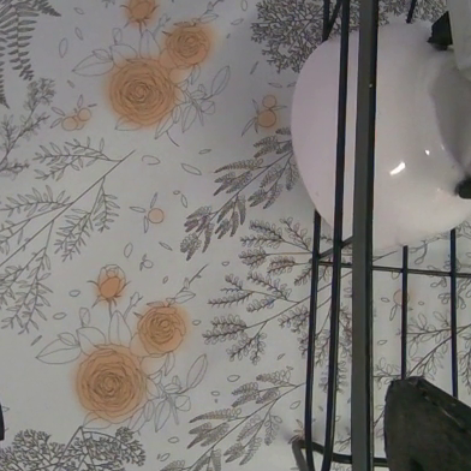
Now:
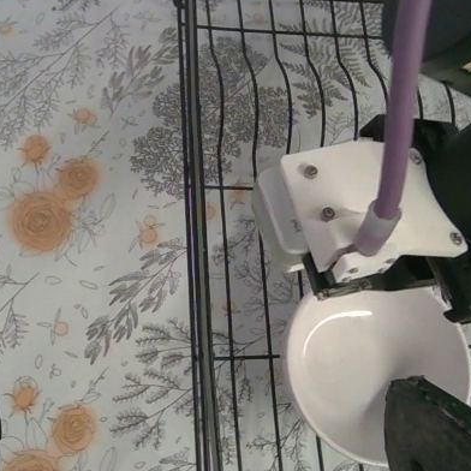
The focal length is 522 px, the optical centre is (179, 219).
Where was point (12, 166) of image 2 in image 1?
[113, 26]
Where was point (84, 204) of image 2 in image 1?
[193, 76]
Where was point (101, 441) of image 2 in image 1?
[192, 346]
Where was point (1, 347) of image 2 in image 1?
[88, 230]
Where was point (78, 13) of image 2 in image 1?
out of view
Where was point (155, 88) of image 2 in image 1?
out of view
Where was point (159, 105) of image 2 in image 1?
out of view
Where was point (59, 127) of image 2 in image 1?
out of view
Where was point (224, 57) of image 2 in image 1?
out of view
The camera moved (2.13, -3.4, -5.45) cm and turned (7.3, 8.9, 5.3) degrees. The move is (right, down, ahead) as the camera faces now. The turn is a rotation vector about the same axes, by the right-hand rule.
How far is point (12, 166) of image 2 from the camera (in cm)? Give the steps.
Match in image 1: (113, 26)
Lens distortion: small
With the camera's turn undone = (113, 26) rotated by (-7.3, -8.9, -5.3) degrees = (18, 104)
Parallax in y = 104 - 166 = -62 px
Pixels from centre = 104 - 219 = -115 px
Depth = (focal length × move down - pixels from centre × move ahead) / parallax = (522 × (-3.4) - (-115) × (-5.45)) / (-62) = (-1774.8 - 626.75) / (-62) = -2401.55 / (-62) = 38.7 cm
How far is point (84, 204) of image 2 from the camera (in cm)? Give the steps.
Match in image 1: (193, 76)
Lens distortion: small
With the camera's turn undone = (193, 76) rotated by (-7.3, -8.9, -5.3) degrees = (102, 148)
Parallax in y = 148 - 204 = -56 px
Pixels from centre = 148 - 219 = -71 px
Depth = (focal length × move down - pixels from centre × move ahead) / parallax = (522 × (-3.4) - (-71) × (-5.45)) / (-56) = (-1774.8 - 386.95) / (-56) = -2161.75 / (-56) = 38.6 cm
